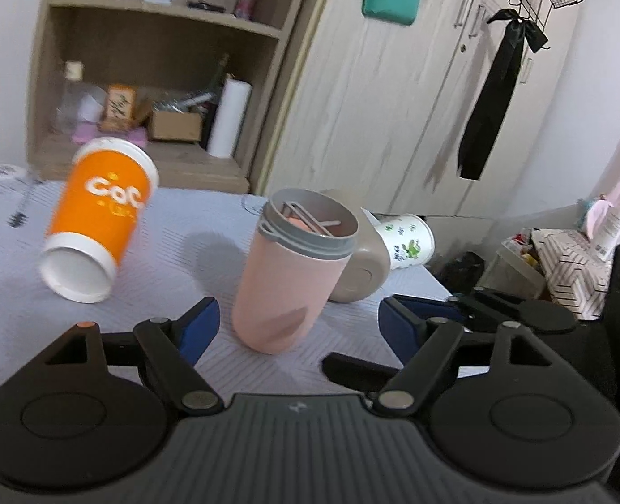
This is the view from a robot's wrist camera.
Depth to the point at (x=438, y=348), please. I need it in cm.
8.3
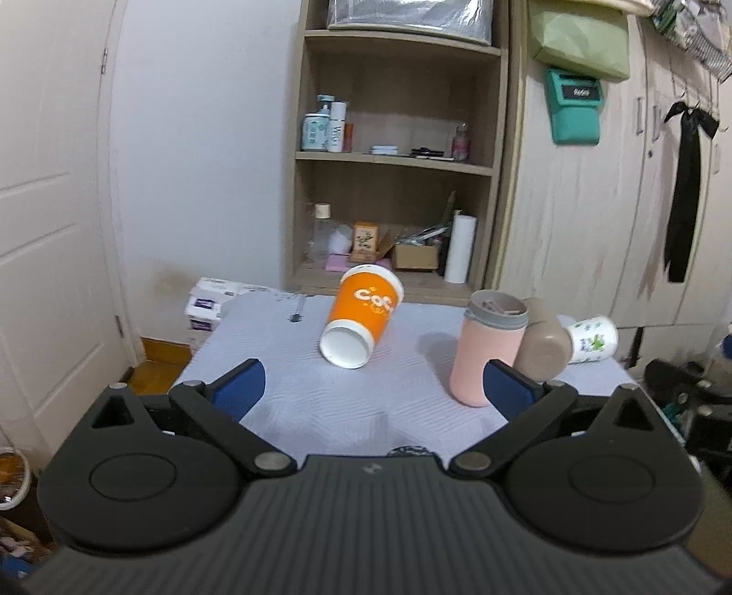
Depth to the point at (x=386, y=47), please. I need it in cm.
70.3
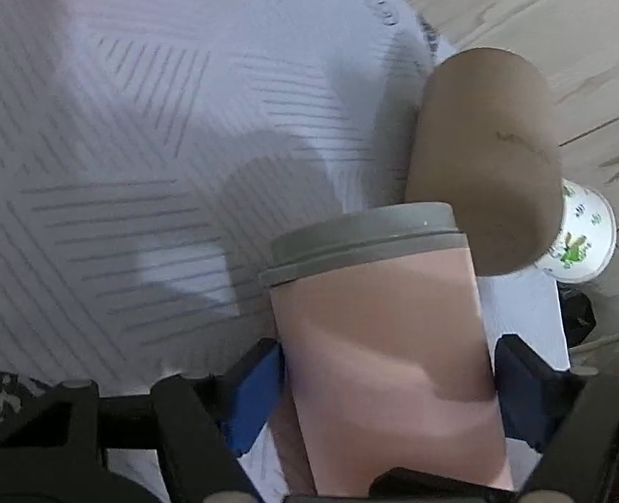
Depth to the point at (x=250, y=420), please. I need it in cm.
12.4
